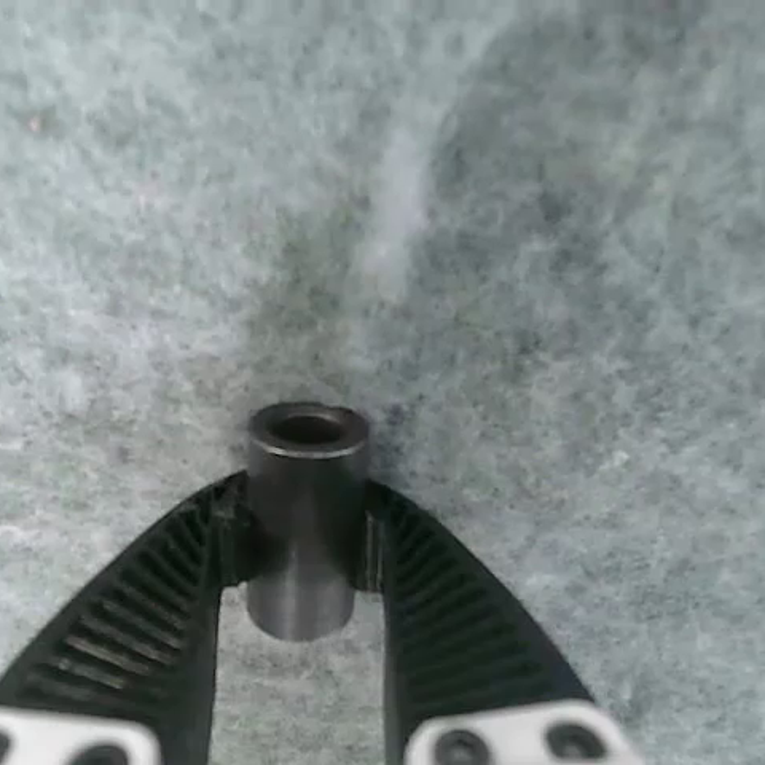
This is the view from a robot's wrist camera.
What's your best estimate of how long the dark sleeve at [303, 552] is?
approx. 3.9 centimeters
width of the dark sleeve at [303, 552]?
approx. 1.8 centimeters
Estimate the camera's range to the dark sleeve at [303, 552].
approx. 11.1 centimeters
